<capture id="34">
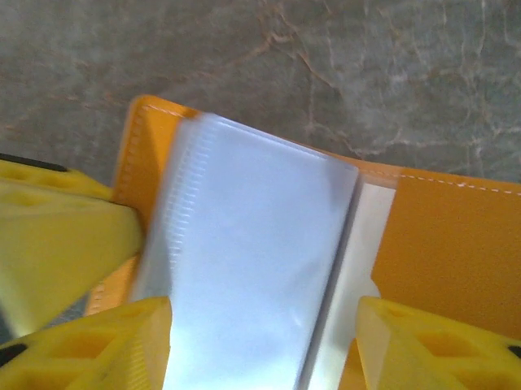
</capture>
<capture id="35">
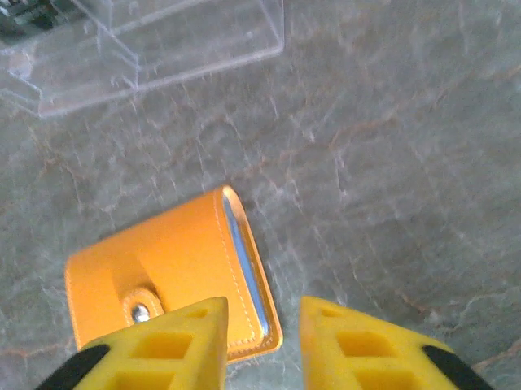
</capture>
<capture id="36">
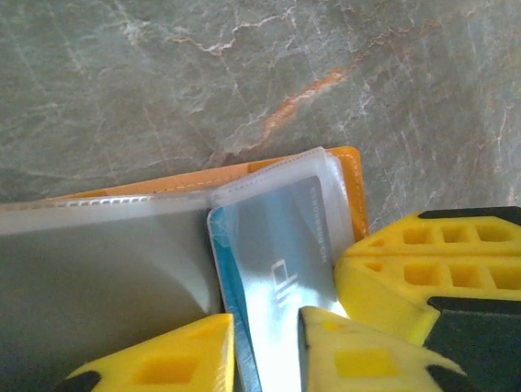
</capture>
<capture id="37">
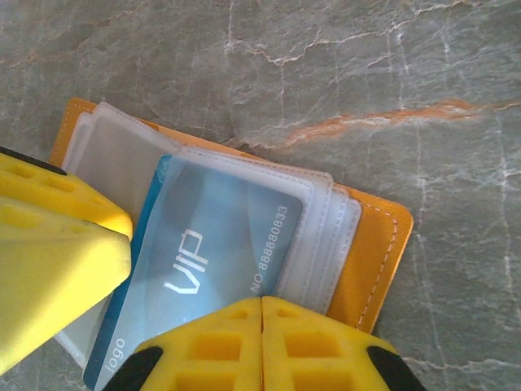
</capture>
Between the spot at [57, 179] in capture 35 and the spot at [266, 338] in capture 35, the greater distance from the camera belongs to the spot at [57, 179] in capture 35.
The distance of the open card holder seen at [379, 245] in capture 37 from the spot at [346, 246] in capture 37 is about 9mm.
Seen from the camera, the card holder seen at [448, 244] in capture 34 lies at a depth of 94mm.
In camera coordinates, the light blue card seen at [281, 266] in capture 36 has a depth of 112mm.
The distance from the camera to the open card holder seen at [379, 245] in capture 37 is 86mm.
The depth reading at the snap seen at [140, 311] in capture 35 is 146mm.
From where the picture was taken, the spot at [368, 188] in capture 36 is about 161mm away.
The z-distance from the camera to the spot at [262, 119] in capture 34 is 152mm.
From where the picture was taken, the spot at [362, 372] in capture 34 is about 104mm away.
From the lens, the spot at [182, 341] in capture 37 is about 66mm away.
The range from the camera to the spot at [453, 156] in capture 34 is 111mm.
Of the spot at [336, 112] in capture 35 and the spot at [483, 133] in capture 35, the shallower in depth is the spot at [483, 133] in capture 35.
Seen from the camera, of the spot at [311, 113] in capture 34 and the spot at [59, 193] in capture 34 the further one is the spot at [311, 113] in capture 34.
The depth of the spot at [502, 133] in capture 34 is 106mm.
